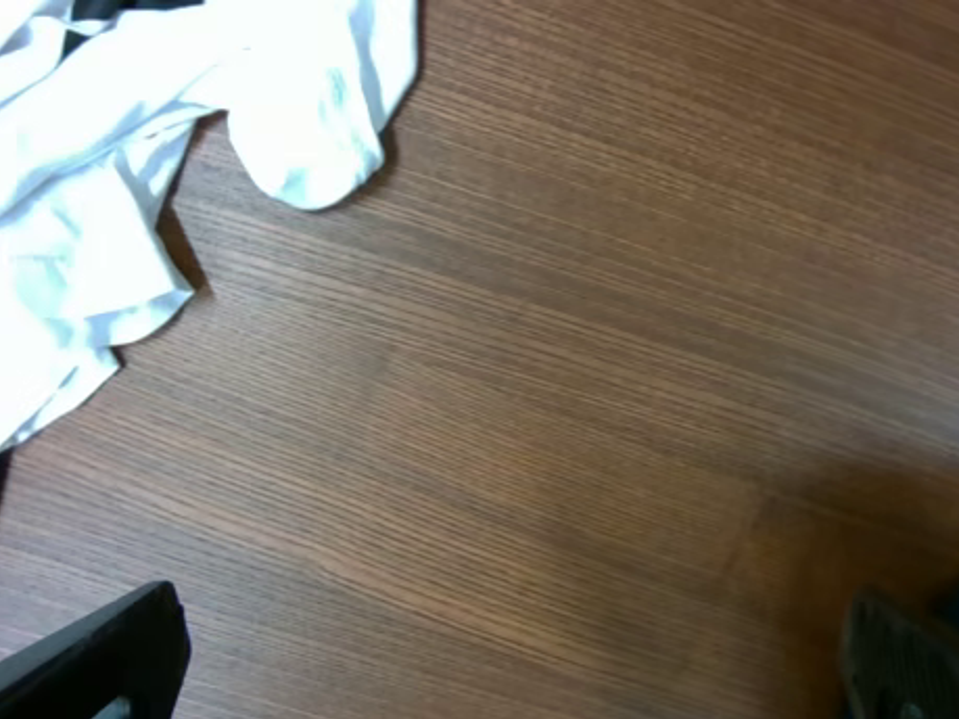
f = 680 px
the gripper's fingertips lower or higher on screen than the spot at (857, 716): higher
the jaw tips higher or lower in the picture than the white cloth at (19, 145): lower
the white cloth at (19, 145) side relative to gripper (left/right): left
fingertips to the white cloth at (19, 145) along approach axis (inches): 6.9
